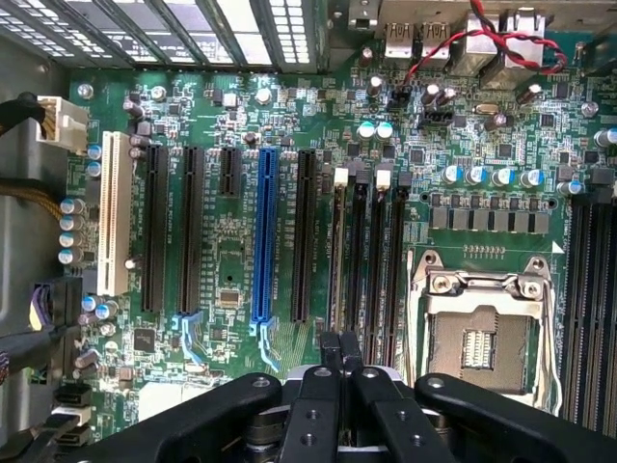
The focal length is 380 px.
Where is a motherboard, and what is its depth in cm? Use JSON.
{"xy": [254, 214], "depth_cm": 20.6}
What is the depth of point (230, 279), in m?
0.21
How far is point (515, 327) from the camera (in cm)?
19.7
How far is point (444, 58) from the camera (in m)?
0.18
